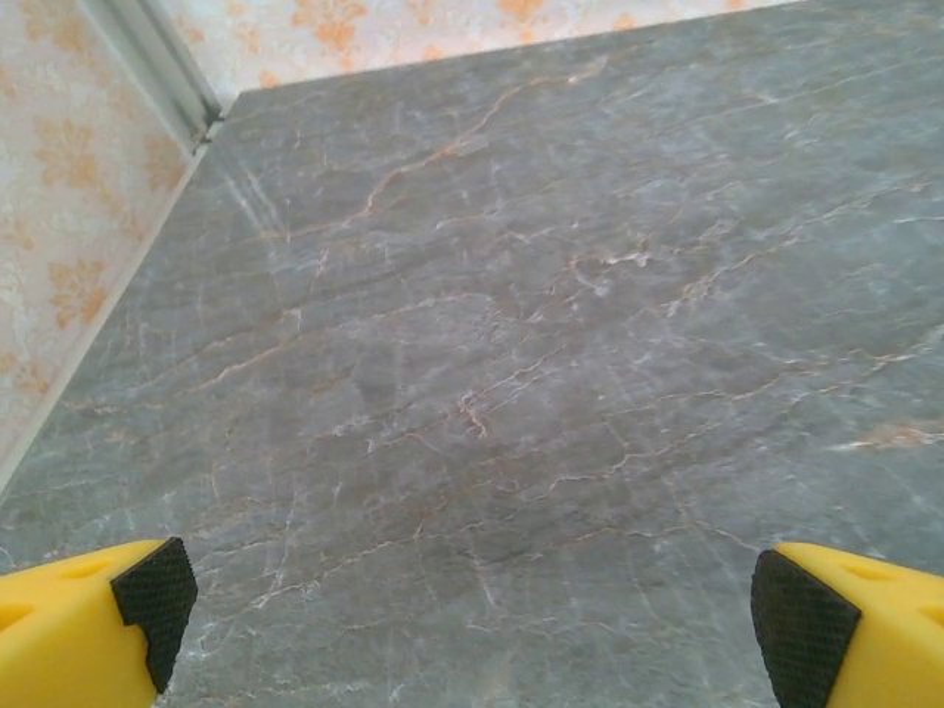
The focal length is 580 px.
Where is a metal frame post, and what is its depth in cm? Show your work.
Location: (155, 59)
Opposite edges: (137, 76), (182, 44)
Apparent span = √((182 − 137)² + (76 − 44)²) = 55 px
Physical span ≈ 4.3 cm
Depth = focal length × physical span ÷ apparent span = 580 × 4.3 ÷ 55 = 45.3 cm
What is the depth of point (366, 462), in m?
0.242
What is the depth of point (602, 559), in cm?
19.9
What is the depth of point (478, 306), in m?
0.279
